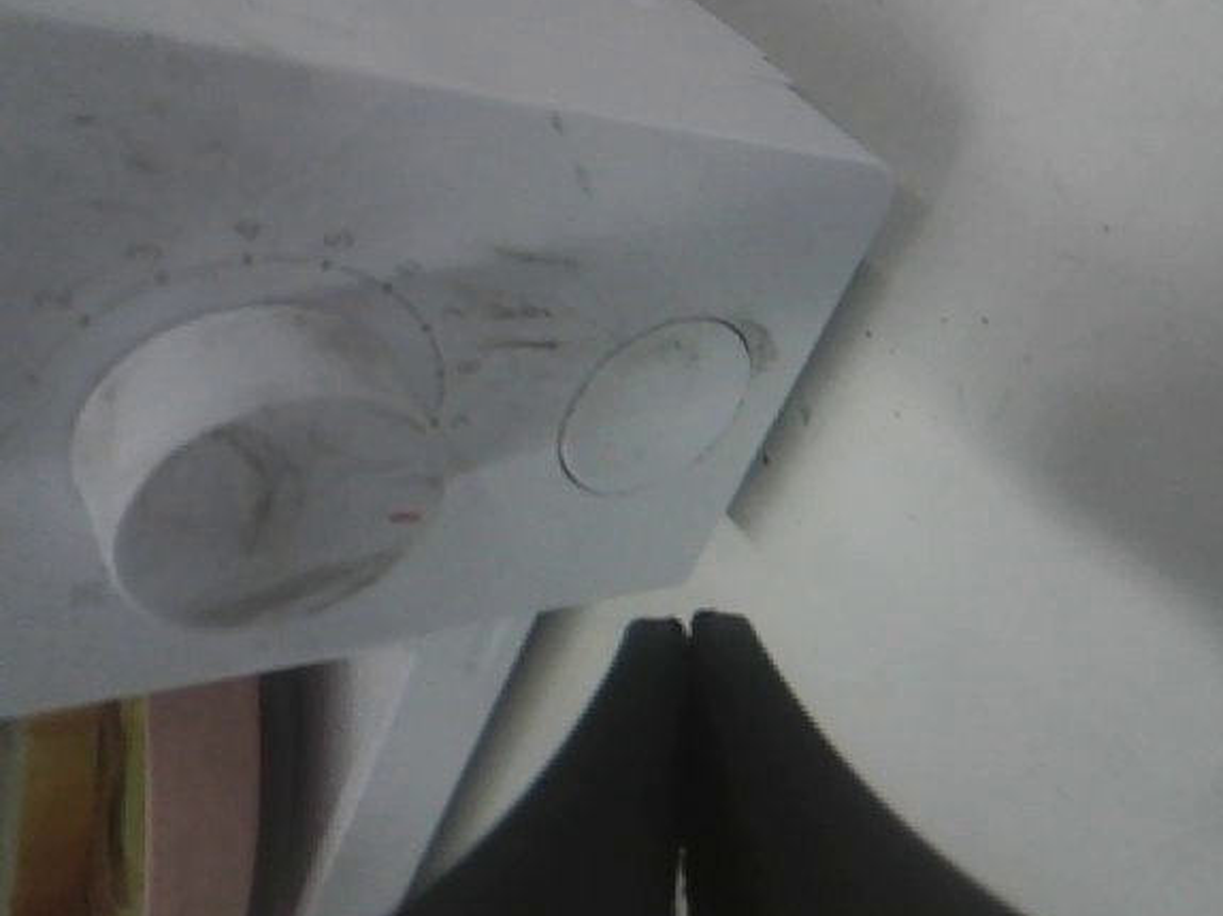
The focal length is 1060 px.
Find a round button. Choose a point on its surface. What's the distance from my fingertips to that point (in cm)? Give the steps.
Where the fingertips would meet: at (683, 698), depth: about 12.0 cm
Round button: at (650, 412), depth: about 16.7 cm
Ahead = object depth - fingertip depth = 16.7 - 12.0 = 4.7 cm
Right of the fingertips: about -0.5 cm
Down from the fingertips: about -3.3 cm
Distance = sqrt(ahead^2 + right^2 + down^2) = sqrt(4.7^2 + (-0.5)^2 + (-3.3)^2) = 5.8 cm
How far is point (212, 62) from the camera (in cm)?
10.0
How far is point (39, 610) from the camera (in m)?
0.128
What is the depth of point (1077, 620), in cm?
16.5
